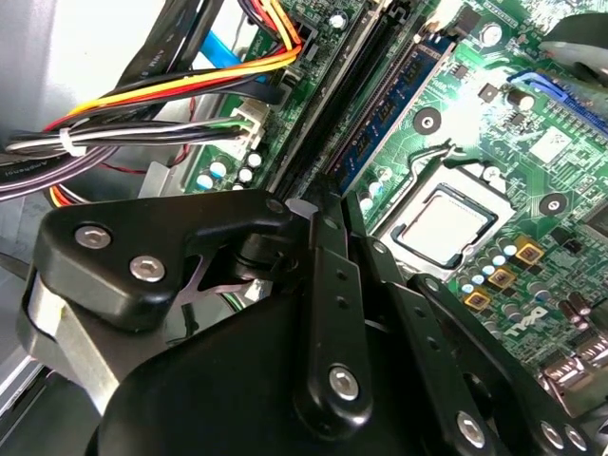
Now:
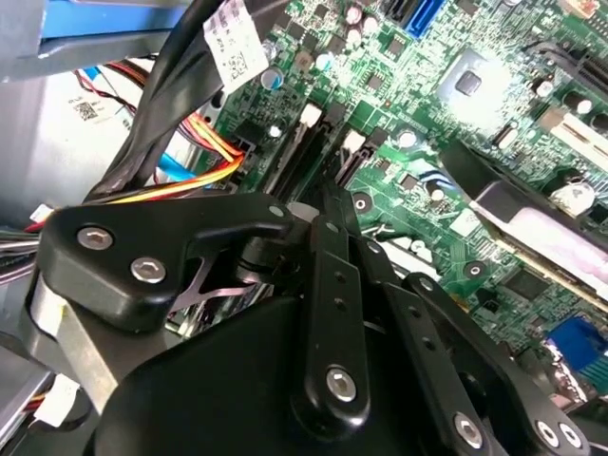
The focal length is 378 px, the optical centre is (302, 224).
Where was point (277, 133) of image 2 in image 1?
[341, 23]
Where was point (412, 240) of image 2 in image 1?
[485, 167]
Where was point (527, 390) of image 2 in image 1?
on the gripper
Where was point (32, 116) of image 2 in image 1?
[46, 24]
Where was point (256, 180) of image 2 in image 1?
[308, 93]
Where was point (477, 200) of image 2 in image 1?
out of view
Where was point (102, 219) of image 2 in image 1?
on the gripper
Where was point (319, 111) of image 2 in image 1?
out of view
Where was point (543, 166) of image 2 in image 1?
out of view
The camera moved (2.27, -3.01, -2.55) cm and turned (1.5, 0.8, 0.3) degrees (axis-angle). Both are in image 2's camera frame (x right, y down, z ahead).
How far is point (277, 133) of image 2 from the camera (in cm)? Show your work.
Same point in image 1: (341, 23)
Lens distortion: small
With the camera's turn undone = (341, 23) rotated by (-1.5, -0.8, -0.3) degrees = (334, 36)
Parallax in y = 36 - 133 = -97 px
Pixels from centre = 36 - 224 = -188 px
Depth = (focal length * move down - pixels from centre * move ahead) / parallax = (378 * (-3.01) - (-188) * (-2.55)) / (-97) = (-1137.78 - 479.4) / (-97) = -1617.18 / (-97) = 16.7 cm
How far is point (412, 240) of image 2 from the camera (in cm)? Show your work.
Same point in image 1: (485, 167)
Lens distortion: small
With the camera's turn undone = (485, 167) rotated by (-1.5, -0.8, -0.3) degrees = (478, 176)
Parallax in x = 478 - 412 = 66 px
Pixels from centre = 478 - 302 = 176 px
Depth = (focal length * move right - pixels from centre * move ahead) / parallax = (378 * 2.27 - 176 * (-2.55)) / 66 = (858.06 - (-448.8)) / 66 = 1306.86 / 66 = 19.8 cm
